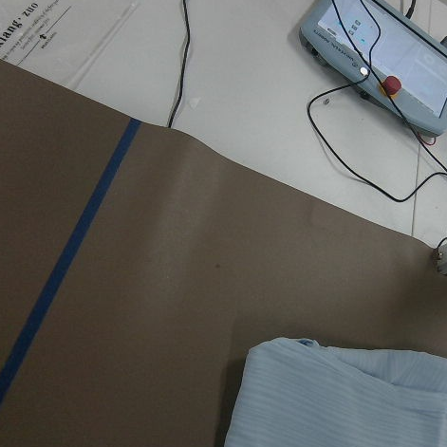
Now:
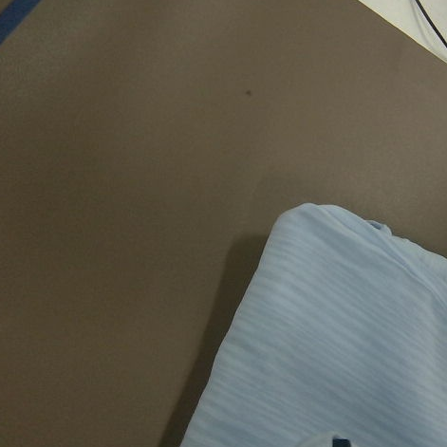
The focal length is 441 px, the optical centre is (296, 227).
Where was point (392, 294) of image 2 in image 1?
[324, 384]
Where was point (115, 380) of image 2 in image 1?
out of view
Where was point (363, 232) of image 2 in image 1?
[301, 351]
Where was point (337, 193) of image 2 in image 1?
[283, 319]
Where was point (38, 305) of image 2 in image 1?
[116, 435]
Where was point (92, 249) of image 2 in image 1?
[141, 393]
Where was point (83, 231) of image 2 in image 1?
[133, 383]
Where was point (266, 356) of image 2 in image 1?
[253, 439]
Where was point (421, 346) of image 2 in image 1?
[348, 412]
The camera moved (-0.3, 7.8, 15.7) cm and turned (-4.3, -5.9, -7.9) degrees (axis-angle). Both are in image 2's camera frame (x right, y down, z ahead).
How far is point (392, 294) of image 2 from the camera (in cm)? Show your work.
Match in image 1: (324, 384)
Lens distortion: small
With the camera's turn undone = (324, 384) rotated by (4.3, 5.9, 7.9) degrees = (349, 354)
Parallax in y = 354 - 294 = 60 px
Pixels from centre = 354 - 227 = 127 px
Depth = (focal length × move down - pixels from centre × move ahead) / parallax = (441 × 7.8 - 127 × 15.7) / 60 = (3439.8 - 1993.9) / 60 = 1445.9 / 60 = 24.1 cm
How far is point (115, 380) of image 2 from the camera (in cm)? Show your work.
Match in image 1: out of view, so can't triangulate
Depth ≈ 19.9 cm
